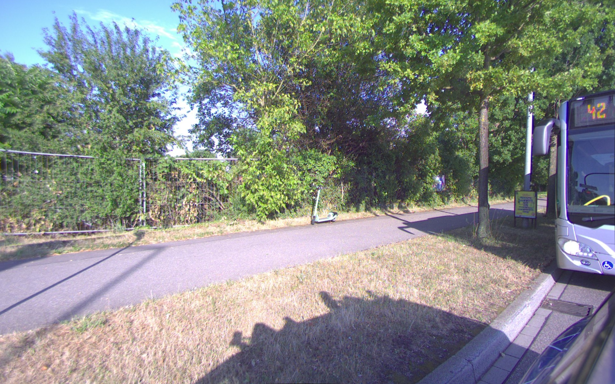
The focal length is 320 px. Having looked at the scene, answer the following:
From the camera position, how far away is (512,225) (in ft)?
36.2

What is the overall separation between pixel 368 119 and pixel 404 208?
6572mm

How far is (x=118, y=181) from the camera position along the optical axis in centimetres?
801

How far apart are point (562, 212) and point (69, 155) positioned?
32.9ft

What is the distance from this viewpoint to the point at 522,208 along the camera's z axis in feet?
35.2

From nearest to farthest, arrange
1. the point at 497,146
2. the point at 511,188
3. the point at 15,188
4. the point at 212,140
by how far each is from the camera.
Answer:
the point at 15,188 → the point at 212,140 → the point at 497,146 → the point at 511,188

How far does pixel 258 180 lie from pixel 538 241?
719 centimetres

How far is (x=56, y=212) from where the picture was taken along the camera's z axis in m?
7.56

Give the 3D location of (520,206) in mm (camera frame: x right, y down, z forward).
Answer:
(7357, 606, 10780)

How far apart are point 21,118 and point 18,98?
3.01ft

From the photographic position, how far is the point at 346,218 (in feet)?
36.0

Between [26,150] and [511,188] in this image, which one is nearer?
[26,150]

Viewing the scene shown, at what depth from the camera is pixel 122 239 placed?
6.44m

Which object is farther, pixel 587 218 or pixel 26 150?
pixel 26 150

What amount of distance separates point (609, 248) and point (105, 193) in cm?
995

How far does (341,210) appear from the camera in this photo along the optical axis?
1170 centimetres

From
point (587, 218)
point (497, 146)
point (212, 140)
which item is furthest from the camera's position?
point (497, 146)

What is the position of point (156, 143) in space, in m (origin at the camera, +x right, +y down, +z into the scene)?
(-4.23, -1.25, 9.14)

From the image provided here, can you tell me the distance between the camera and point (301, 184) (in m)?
10.3

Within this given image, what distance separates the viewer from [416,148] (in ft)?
47.0

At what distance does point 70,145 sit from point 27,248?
3.64 meters

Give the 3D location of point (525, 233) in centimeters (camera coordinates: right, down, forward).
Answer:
(624, 123, 893)

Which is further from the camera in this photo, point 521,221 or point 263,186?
point 521,221
